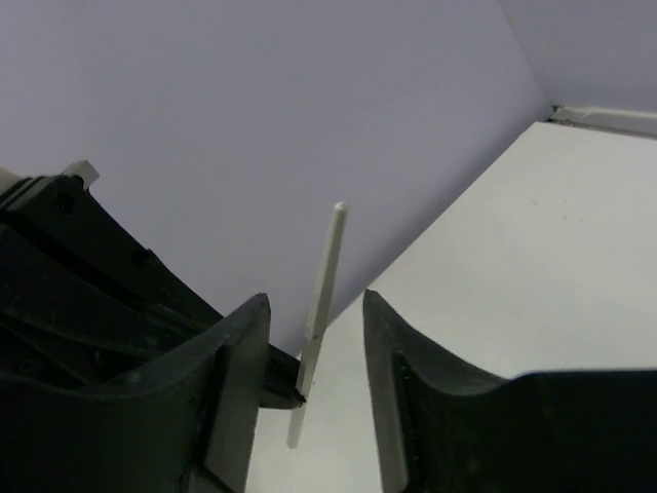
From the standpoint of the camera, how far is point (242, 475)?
98 mm

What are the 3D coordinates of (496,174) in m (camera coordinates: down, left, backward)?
(-0.117, -0.257, -0.627)

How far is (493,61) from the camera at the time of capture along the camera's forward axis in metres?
0.61

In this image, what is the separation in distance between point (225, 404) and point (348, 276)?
0.61 meters

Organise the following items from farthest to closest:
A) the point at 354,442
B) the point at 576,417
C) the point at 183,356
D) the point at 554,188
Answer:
the point at 554,188 → the point at 354,442 → the point at 183,356 → the point at 576,417

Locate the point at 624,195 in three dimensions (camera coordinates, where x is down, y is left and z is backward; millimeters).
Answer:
(-61, -334, -455)

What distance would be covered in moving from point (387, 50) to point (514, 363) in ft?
1.43

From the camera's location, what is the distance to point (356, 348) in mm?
591

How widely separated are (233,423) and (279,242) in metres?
0.55

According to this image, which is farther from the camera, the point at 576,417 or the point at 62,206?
the point at 62,206

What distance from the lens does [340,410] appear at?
53.7cm

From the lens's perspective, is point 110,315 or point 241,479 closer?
point 241,479

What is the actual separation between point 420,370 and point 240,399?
44 mm

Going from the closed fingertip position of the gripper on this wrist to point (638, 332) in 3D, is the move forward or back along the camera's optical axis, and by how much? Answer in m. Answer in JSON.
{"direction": "forward", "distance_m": 0.212}

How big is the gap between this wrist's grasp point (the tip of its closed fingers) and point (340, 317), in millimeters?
522

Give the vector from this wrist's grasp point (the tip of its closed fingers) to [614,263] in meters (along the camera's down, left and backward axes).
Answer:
(-0.005, -0.299, -0.266)

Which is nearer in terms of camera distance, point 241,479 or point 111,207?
point 241,479

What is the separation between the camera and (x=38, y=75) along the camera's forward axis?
0.46 meters

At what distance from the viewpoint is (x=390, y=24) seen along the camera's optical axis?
552 millimetres

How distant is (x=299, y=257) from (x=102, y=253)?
0.50 m

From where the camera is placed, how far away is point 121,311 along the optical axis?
14.8 cm

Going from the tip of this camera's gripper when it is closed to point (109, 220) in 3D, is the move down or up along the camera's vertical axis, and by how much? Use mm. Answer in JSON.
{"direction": "up", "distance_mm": 31}

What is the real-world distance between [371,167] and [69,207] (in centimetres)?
51.2

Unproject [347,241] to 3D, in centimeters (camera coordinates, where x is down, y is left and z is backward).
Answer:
(-1.2, -2.8, -66.1)

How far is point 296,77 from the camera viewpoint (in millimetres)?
544

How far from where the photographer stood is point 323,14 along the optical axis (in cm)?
52.4

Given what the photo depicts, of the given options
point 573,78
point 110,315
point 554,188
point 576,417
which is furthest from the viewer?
point 573,78
